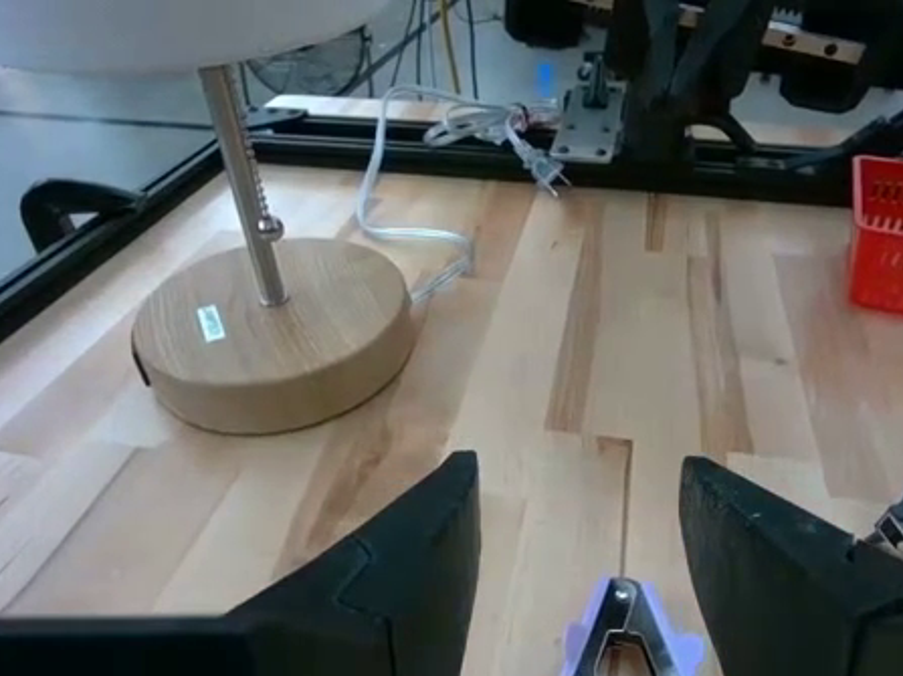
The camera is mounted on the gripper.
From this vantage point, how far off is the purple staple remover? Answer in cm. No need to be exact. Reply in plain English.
Somewhere near 23 cm.
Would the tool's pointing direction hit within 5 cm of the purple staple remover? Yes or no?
No
